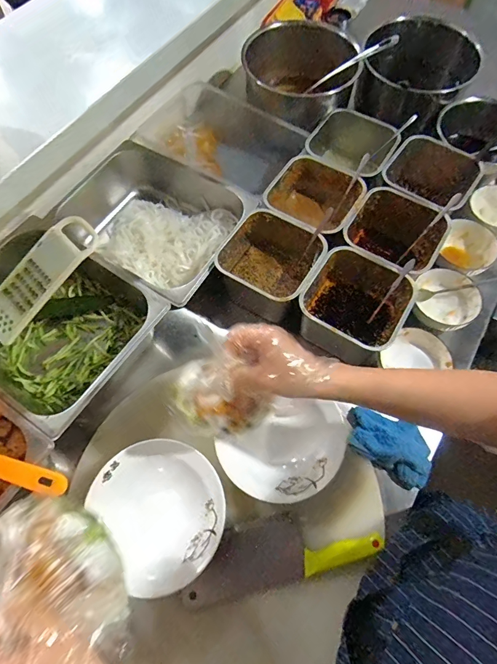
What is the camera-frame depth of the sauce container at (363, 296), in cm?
64.4
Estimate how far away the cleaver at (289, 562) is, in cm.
53.0
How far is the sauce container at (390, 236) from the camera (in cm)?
71.1
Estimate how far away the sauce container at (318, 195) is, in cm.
74.6
